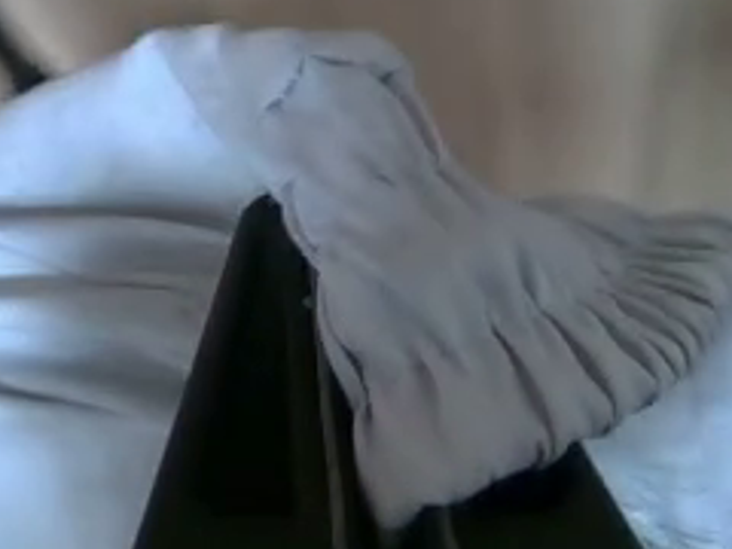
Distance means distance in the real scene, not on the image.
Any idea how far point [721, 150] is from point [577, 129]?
My estimate is 17.1cm.

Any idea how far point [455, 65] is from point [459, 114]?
My estimate is 7.1cm.

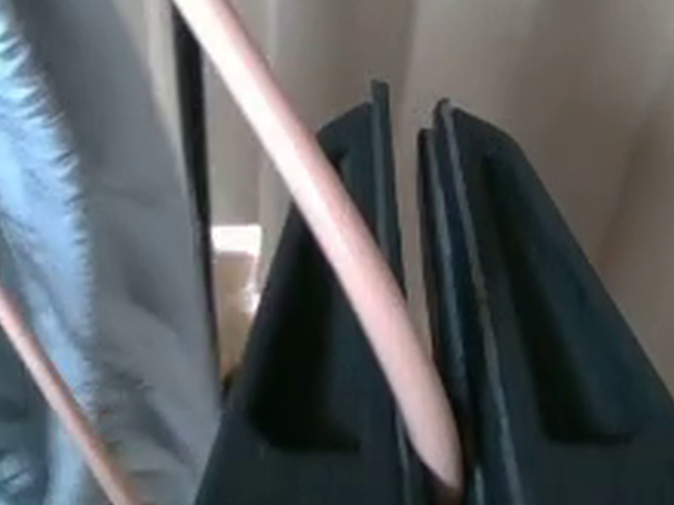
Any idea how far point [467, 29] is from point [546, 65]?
My estimate is 7.0cm.

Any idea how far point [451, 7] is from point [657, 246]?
My estimate is 25.6cm.

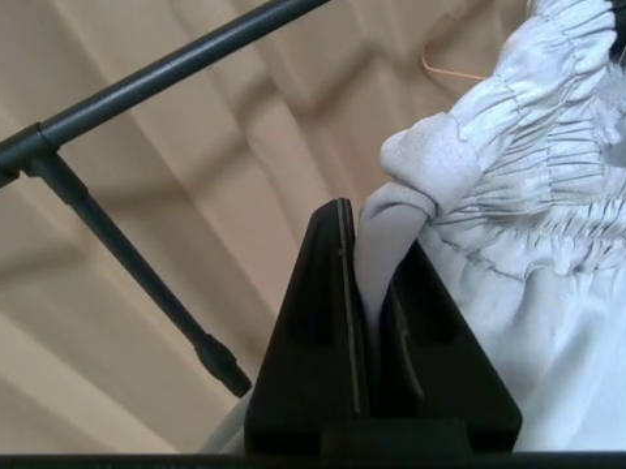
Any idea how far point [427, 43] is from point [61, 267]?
My estimate is 61.8cm.

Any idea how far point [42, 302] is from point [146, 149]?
My estimate is 26.0cm.

